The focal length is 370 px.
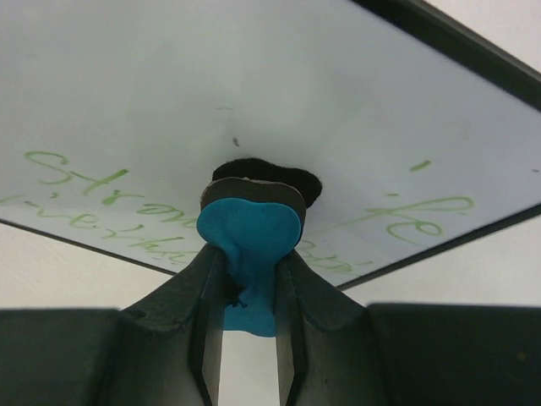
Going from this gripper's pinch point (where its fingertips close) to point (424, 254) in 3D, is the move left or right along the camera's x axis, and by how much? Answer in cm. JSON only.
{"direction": "right", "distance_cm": 7.5}

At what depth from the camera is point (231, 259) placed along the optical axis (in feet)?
0.408

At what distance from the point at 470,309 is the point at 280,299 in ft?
0.272

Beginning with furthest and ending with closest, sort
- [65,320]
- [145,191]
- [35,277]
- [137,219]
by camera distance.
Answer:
[35,277] → [137,219] → [145,191] → [65,320]

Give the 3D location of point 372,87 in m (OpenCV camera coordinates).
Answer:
(0.026, -0.029, 0.093)

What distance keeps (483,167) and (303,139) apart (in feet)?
0.178

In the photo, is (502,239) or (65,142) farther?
(502,239)

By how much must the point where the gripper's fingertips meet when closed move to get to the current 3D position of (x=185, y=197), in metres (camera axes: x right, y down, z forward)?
(-0.027, -0.020, 0.002)

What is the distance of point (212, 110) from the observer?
10.7cm

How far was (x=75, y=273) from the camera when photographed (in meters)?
0.247

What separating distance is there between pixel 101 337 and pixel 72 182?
0.439ft

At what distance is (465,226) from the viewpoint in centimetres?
13.6

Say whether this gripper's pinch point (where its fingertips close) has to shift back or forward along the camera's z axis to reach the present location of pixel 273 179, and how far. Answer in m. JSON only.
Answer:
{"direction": "back", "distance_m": 0.022}

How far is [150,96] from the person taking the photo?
10.5 centimetres

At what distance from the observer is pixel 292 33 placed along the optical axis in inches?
3.33

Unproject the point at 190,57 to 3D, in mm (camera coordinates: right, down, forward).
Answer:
(-21, -37, 93)

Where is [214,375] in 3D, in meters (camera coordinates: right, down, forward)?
(-0.016, 0.050, 0.106)

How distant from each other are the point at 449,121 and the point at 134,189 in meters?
0.116

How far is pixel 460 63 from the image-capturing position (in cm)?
8.4

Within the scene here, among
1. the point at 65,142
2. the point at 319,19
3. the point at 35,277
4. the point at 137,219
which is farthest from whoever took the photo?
the point at 35,277

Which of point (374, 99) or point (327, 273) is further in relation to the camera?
point (327, 273)

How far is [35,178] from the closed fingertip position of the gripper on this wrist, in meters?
0.096

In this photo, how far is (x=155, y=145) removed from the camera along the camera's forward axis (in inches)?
4.88

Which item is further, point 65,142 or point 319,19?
point 65,142

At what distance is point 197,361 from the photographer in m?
0.075

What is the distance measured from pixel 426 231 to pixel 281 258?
0.061 metres
